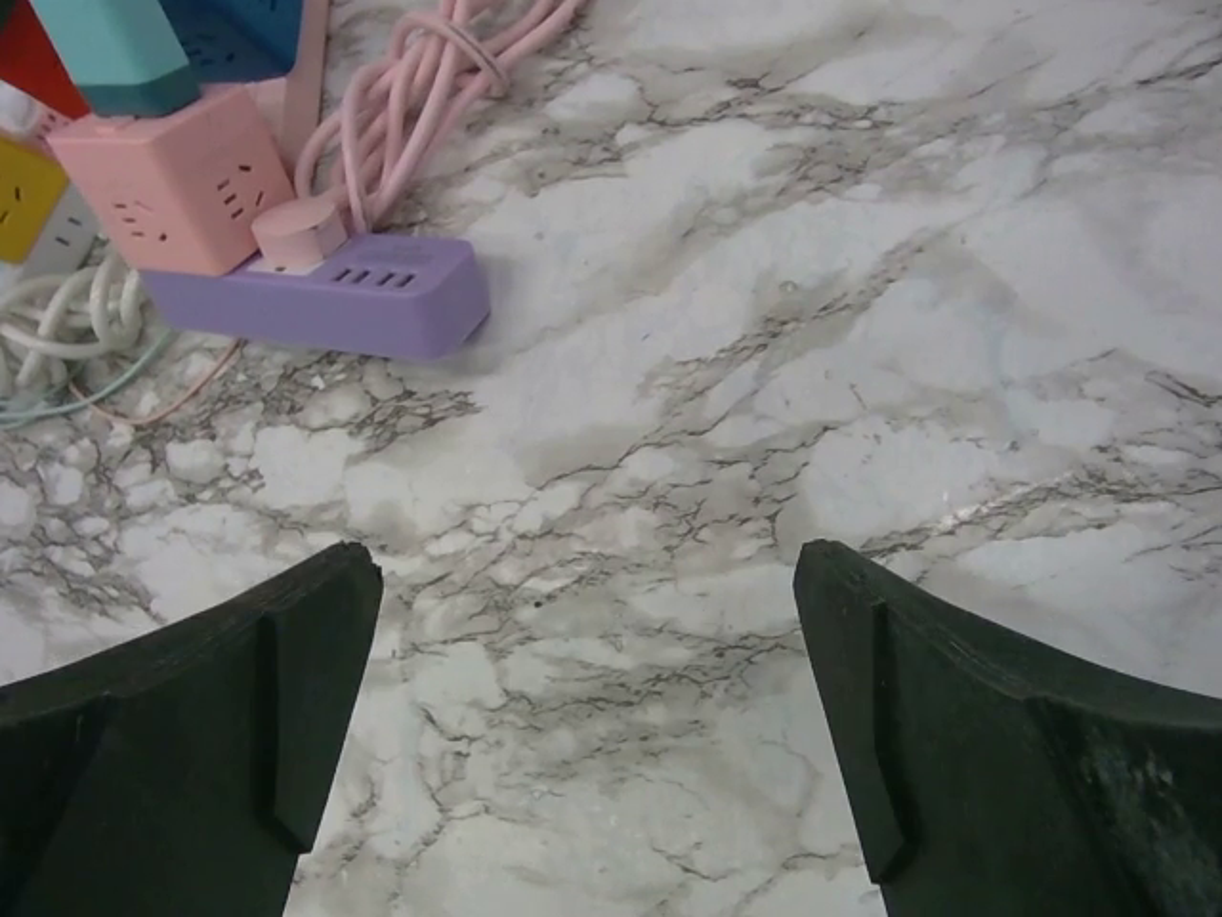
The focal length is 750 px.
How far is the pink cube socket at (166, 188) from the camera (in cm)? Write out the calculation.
Physical size ≈ 8.0 cm
Edge pixels: (100, 222), (271, 137)
Size in the image = √((271 − 100)² + (222 − 137)²) = 191 px
Distance from the camera = focal length × physical size ÷ size in the image = 750 × 8.0 ÷ 191 = 31.4 cm
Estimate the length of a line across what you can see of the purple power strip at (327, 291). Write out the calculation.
Physical size ≈ 15.9 cm
Edge pixels: (141, 278), (488, 303)
Size in the image = √((488 − 141)² + (303 − 278)²) = 348 px
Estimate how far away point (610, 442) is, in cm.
31.3
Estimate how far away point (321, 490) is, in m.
0.356
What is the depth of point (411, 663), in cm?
32.8
